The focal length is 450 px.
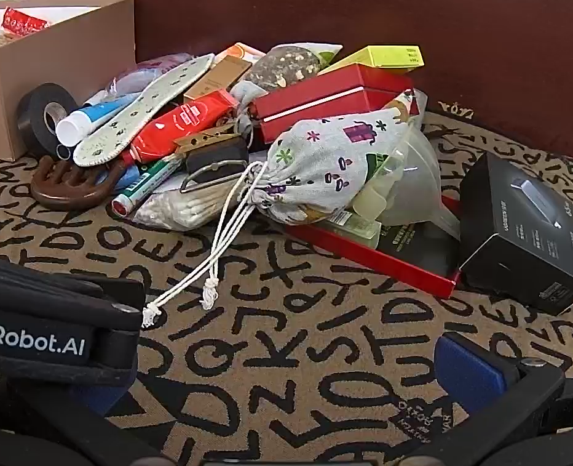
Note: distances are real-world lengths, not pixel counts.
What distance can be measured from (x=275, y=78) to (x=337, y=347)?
0.249m

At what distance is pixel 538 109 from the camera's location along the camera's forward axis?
555 millimetres

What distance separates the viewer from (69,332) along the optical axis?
81 mm

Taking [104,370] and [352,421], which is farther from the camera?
[352,421]

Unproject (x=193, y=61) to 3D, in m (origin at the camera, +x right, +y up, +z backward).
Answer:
(-0.106, 0.196, -0.494)

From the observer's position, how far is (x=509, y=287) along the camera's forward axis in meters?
0.299

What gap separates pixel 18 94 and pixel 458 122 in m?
0.514

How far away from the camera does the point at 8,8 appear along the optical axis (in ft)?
1.820

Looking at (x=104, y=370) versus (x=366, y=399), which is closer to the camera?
(x=104, y=370)

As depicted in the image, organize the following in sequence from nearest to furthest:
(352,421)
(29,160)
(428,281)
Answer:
(352,421) < (428,281) < (29,160)

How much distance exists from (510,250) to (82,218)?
1.032ft

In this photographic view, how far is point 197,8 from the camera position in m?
0.544

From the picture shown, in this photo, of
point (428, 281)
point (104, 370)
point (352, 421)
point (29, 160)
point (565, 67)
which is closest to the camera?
point (104, 370)

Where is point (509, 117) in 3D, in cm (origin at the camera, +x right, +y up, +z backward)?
(31.1, 16.0, -57.2)

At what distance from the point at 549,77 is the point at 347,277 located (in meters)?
0.449

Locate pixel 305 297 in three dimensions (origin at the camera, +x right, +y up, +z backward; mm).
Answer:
(12, -41, -292)

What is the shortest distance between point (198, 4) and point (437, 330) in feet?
1.616

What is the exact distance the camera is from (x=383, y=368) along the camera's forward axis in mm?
252

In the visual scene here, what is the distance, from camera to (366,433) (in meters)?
0.217

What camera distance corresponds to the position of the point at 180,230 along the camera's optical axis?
0.327 metres

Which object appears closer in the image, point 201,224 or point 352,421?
point 352,421

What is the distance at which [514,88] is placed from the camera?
1.791ft

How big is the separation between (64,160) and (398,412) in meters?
0.333
